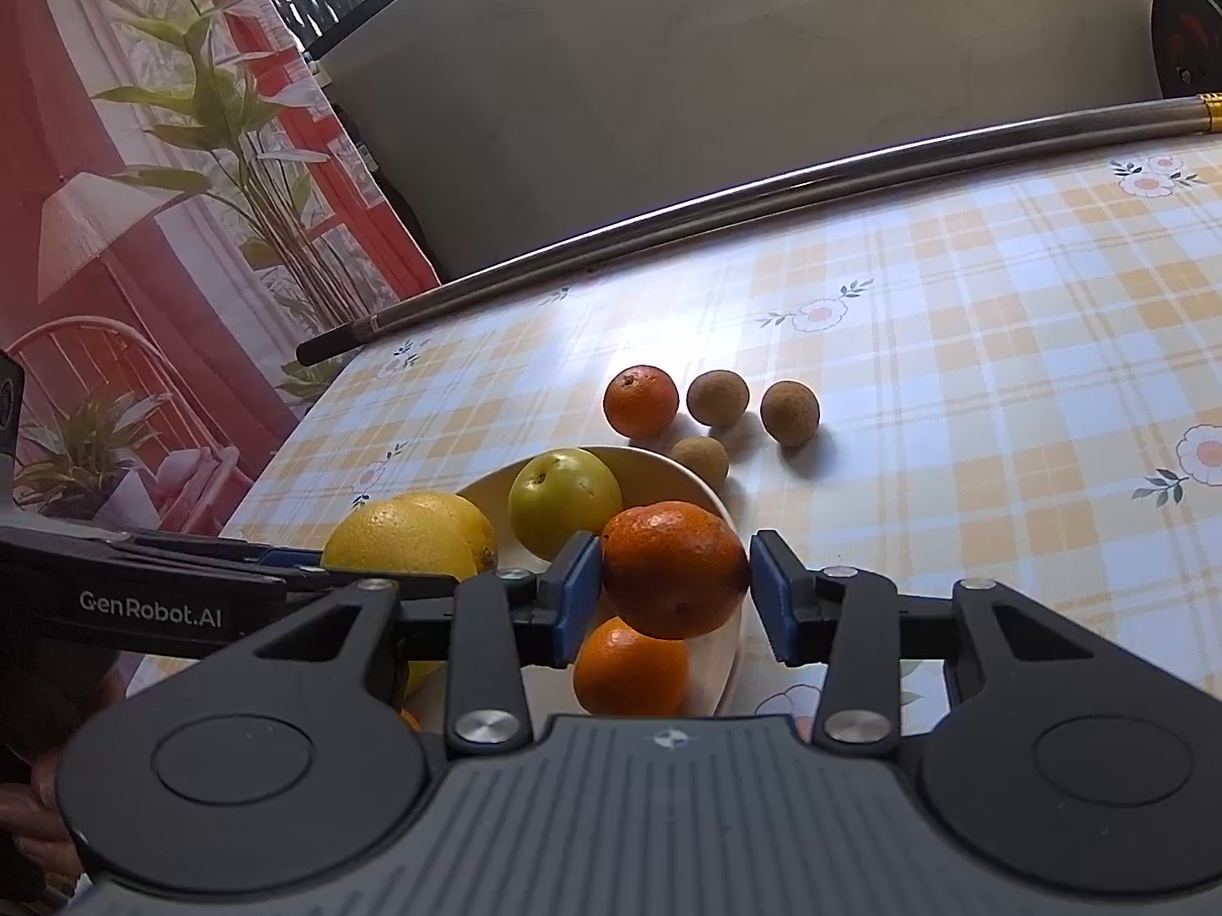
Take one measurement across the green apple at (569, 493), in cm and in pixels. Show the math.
True span ≈ 4.8 cm
Edges: (510, 526), (610, 471)
Apparent span = √((610 - 510)² + (526 - 471)²) = 114 px
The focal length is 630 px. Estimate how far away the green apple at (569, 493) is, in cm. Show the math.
Depth = focal length × true span / apparent span = 630 × 4.8 / 114 = 26.5 cm
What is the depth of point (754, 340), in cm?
34.5
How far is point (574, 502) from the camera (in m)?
0.243
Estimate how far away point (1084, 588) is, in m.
0.161
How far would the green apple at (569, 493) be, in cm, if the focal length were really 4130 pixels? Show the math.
Depth = focal length × true span / apparent span = 4130 × 4.8 / 114 = 173.9 cm
